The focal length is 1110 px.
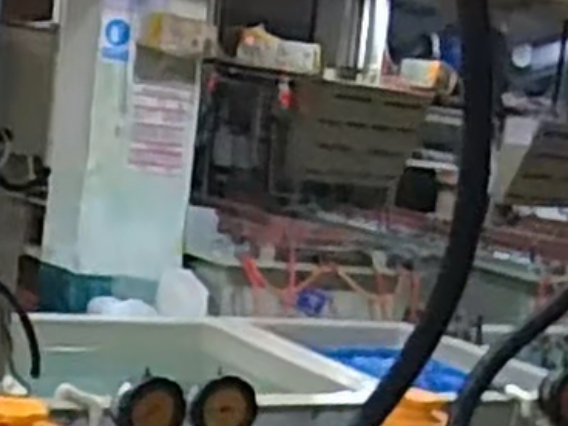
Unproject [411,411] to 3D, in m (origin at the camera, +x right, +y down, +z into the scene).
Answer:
(0.189, 0.294, 1.637)

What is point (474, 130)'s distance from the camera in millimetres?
1200

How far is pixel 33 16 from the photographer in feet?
7.256

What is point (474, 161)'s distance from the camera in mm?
1210

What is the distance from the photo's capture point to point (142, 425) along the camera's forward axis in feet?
3.802

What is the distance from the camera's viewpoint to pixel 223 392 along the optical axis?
1206mm

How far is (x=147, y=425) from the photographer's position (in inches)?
45.61

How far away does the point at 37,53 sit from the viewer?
218.2 centimetres

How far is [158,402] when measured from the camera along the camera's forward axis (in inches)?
45.68

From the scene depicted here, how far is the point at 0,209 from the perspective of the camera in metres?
2.181
